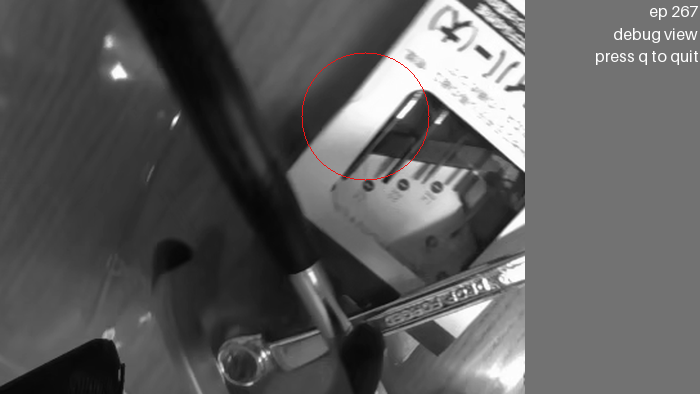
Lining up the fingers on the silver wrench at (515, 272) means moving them 6 cm to the right and 1 cm up.
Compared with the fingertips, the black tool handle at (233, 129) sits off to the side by 2 cm to the left.
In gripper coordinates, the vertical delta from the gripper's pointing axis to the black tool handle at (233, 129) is 5 cm up.
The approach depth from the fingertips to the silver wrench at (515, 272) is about 3 cm.
